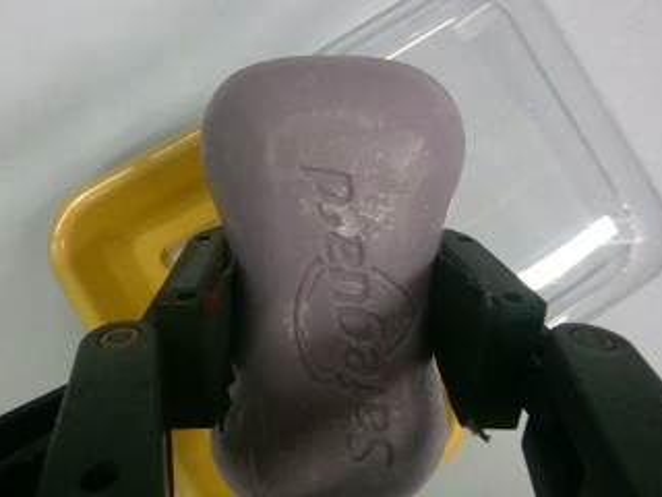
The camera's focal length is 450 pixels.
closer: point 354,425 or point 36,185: Point 354,425
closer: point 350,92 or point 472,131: Point 350,92
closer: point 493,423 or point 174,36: Point 493,423
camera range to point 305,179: 0.071 m
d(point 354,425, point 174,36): 0.152 m
